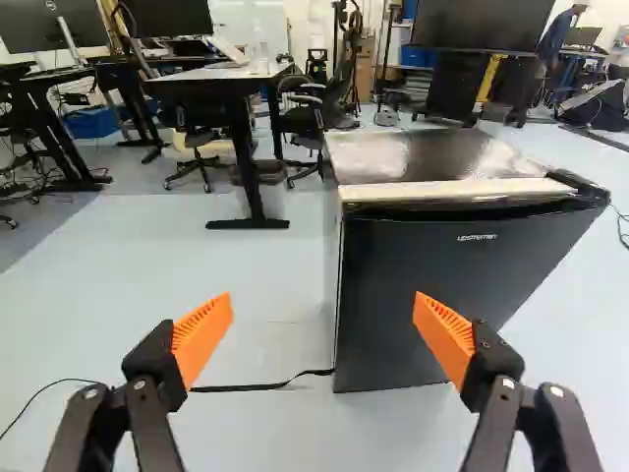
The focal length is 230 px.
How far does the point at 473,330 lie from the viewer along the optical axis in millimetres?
127

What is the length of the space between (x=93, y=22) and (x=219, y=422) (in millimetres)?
2510

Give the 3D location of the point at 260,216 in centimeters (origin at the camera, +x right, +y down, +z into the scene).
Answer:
(-41.4, -18.7, 152.8)

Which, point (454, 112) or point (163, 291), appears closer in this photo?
point (163, 291)

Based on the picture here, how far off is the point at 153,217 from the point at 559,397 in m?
2.08

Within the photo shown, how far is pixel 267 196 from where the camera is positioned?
1503 millimetres

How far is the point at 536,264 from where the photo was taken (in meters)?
0.48

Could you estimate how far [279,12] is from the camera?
316.2 cm

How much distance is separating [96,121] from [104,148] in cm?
60.5

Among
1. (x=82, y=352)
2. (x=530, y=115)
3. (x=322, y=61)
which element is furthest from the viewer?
(x=530, y=115)

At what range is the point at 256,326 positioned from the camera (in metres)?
1.04

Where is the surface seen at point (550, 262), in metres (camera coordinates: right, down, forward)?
(0.470, 0.034, 0.479)

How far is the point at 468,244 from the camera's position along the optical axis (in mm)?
422

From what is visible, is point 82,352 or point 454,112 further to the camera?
point 454,112

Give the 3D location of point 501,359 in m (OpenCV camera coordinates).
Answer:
(0.082, 0.053, 0.108)

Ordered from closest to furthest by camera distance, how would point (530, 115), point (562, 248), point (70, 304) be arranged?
point (562, 248)
point (70, 304)
point (530, 115)

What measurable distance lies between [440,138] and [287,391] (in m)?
0.96

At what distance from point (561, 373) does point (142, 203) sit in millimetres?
2695

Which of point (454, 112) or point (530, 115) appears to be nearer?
point (454, 112)

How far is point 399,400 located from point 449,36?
3.83 m

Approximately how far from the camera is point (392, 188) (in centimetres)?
41.3

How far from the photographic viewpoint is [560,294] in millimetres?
1188

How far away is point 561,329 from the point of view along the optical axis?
1054 millimetres
